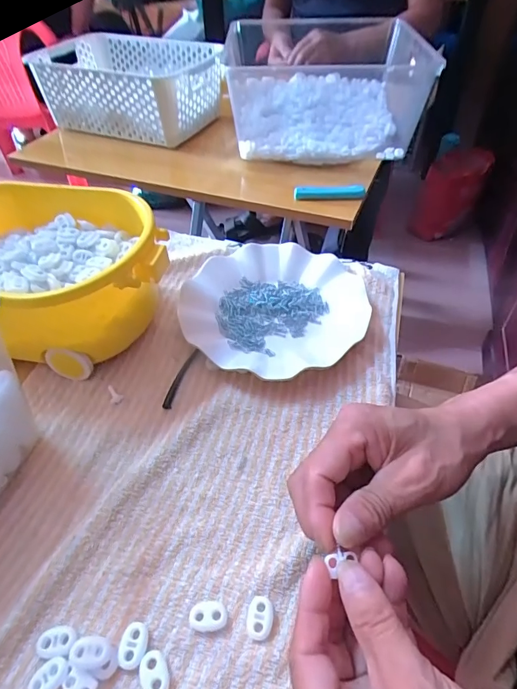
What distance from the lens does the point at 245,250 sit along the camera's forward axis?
1.585 feet

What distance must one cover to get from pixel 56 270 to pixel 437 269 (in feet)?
3.765

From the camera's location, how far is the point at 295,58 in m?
1.011

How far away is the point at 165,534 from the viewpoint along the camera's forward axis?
0.294m

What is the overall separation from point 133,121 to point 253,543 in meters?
0.690

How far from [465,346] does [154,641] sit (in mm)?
1054

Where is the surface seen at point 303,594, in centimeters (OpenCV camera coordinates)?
(2.3, 12.8, 21.9)

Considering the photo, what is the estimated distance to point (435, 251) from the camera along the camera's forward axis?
4.432 feet

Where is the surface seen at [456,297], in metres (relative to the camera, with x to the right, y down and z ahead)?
(0.571, -0.136, 1.232)

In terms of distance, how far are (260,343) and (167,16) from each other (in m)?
1.933

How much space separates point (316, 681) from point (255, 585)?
0.078 meters

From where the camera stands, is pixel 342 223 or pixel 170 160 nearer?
pixel 342 223

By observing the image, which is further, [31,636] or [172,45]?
[172,45]

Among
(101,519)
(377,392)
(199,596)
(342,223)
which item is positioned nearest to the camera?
(199,596)

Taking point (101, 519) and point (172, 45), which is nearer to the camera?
point (101, 519)

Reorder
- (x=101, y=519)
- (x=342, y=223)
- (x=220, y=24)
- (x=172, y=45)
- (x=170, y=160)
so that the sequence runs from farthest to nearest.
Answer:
(x=220, y=24) → (x=172, y=45) → (x=170, y=160) → (x=342, y=223) → (x=101, y=519)

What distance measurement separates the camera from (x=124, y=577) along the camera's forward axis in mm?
276

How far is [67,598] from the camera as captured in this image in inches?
10.60

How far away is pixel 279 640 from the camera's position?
0.251 m

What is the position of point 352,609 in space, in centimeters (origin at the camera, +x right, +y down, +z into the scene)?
(4.6, 12.9, 20.9)

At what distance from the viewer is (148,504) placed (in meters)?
0.310

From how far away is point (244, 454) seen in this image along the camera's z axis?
1.095ft

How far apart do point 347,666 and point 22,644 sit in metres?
0.188
